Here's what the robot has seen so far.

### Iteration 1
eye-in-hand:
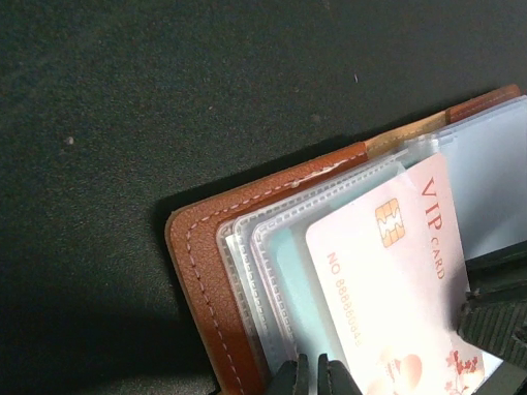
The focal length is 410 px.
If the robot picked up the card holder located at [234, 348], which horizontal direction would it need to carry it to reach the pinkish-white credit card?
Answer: right
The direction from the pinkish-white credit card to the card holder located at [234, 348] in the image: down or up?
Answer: down
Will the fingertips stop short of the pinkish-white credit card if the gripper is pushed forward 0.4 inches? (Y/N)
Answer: Y

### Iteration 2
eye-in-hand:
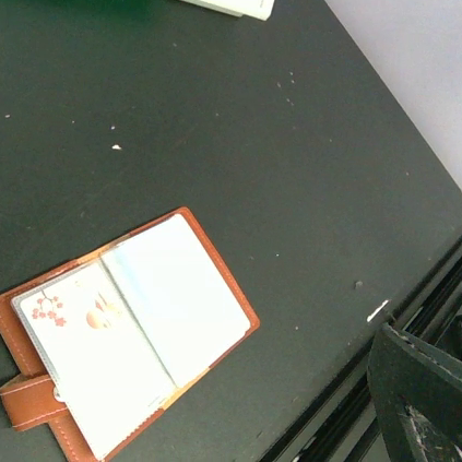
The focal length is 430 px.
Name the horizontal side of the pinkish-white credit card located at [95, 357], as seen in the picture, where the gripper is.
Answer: right
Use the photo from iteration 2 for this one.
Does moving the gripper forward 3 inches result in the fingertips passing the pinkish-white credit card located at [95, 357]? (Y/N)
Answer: N

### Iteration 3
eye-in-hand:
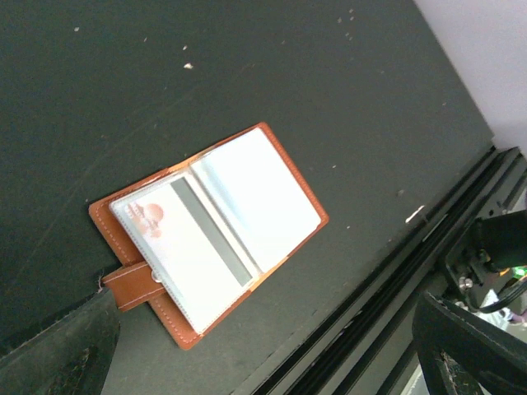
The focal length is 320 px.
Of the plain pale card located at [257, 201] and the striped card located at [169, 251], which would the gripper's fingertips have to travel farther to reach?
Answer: the plain pale card
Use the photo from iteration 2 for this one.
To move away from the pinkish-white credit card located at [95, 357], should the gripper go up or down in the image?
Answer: up
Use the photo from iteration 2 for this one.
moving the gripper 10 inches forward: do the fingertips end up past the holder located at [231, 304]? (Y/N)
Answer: Y
